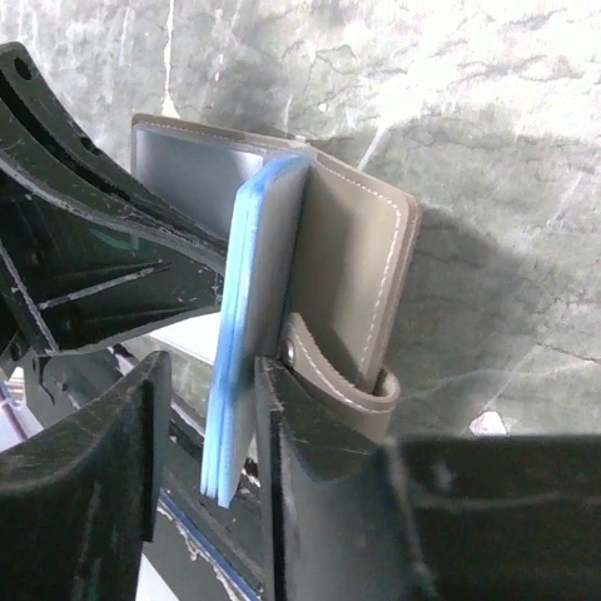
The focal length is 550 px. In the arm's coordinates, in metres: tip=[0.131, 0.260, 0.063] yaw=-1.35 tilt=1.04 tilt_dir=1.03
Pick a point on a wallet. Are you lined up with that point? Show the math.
Wallet: at (358, 253)
Going straight down, the gripper lands at: (346, 329)
Error right in the image ≈ 0.029 m
Error up in the image ≈ 0.032 m
Image right, in the arm's axes = (cos(yaw), sin(yaw)) = (cos(-1.35), sin(-1.35)) = (0.219, -0.976)
Image up, in the arm's axes = (-sin(yaw), cos(yaw)) = (0.976, 0.219)
Move = error right × image right + error up × image up = 0.029 × (0.219, -0.976) + 0.032 × (0.976, 0.219) = (0.038, -0.021) m
Target = tip + move = (0.131, 0.260) + (0.038, -0.021) = (0.169, 0.239) m
Length of the move = √(0.038² + (-0.021)²) = 0.043 m
Lined up (within 0.02 m)? 0.043 ≥ 0.02, so no
